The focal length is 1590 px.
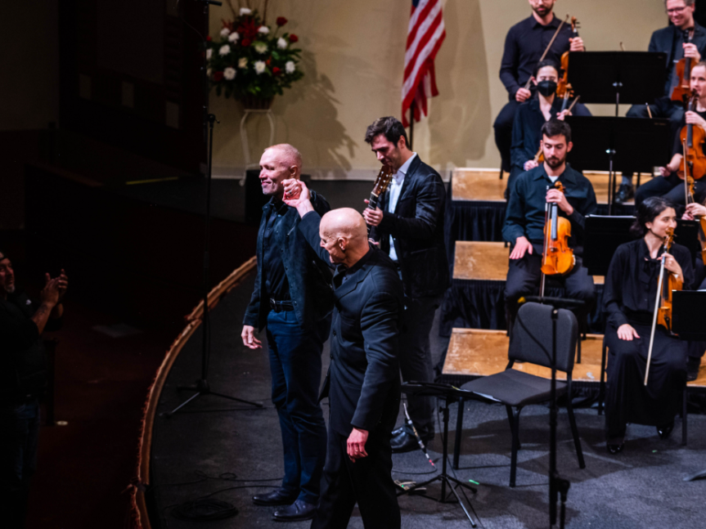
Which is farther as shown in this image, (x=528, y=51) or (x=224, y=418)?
(x=528, y=51)

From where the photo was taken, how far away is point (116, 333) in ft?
20.2

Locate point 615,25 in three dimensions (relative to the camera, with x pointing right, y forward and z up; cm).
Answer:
(272, 1652, 247)

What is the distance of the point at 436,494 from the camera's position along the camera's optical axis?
7.21 m

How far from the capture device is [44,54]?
5002 millimetres

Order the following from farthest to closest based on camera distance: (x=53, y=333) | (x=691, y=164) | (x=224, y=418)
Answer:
(x=691, y=164)
(x=224, y=418)
(x=53, y=333)

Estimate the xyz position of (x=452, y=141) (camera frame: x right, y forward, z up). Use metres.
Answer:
(1.10, 17.54, 1.36)

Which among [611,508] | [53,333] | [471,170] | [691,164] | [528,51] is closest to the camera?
[53,333]

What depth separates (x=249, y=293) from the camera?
1260cm

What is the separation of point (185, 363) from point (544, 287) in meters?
2.35

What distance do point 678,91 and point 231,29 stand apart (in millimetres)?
5959

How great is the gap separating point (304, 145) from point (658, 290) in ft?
32.0

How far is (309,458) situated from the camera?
6694 millimetres

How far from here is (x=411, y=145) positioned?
55.9 ft

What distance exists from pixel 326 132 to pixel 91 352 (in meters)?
12.2

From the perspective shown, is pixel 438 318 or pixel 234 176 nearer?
pixel 438 318

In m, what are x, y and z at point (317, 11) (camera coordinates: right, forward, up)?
(-0.38, 17.33, 2.76)

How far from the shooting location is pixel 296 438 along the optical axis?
6.83 meters

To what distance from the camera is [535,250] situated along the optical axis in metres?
10.1

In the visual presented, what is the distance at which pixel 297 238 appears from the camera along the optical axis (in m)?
6.44

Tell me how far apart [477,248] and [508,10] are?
197 inches

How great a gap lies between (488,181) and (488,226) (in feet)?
6.91
